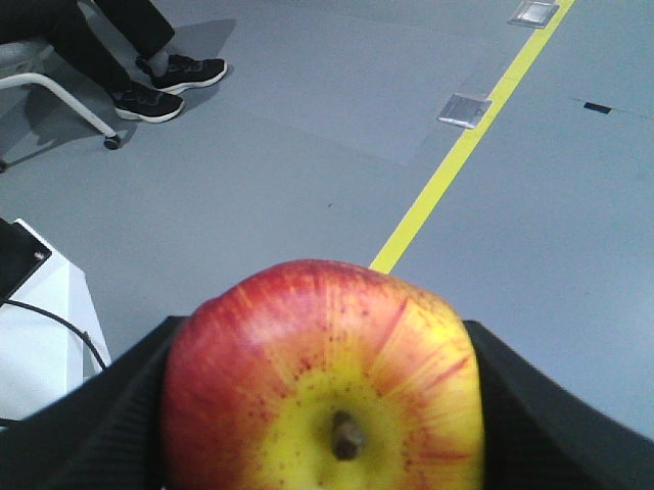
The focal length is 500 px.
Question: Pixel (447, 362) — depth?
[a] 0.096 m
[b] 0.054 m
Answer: a

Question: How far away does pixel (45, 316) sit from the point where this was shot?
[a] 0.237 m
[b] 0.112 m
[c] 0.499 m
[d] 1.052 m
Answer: c

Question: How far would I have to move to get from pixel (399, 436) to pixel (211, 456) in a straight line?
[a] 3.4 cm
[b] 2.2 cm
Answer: a

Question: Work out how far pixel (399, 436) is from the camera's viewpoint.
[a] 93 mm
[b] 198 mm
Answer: a

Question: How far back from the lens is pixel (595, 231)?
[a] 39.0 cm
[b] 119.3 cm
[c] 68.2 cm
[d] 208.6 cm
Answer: b

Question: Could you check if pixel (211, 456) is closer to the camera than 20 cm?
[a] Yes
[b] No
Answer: a

